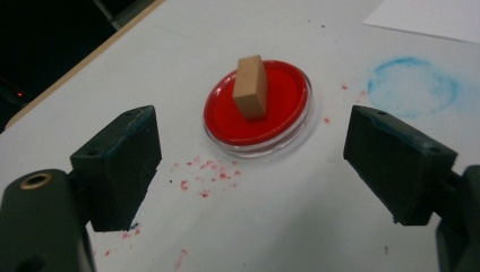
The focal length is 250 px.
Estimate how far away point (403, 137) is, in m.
0.075
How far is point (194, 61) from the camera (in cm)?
26.0
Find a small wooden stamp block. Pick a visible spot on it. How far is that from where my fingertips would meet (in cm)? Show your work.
Where the fingertips would meet: at (251, 125), depth ~ 10.8 cm
Small wooden stamp block: at (251, 86), depth ~ 14.5 cm
Forward = object depth - fingertip depth = 14.5 - 10.8 = 3.7 cm
Right of the fingertips ~ 0.2 cm
Down from the fingertips ~ -2.5 cm
Straight-line distance = sqrt(forward**2 + right**2 + down**2) = sqrt(3.7**2 + 0.2**2 + (-2.5)**2) = 4.5 cm
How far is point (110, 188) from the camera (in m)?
0.068
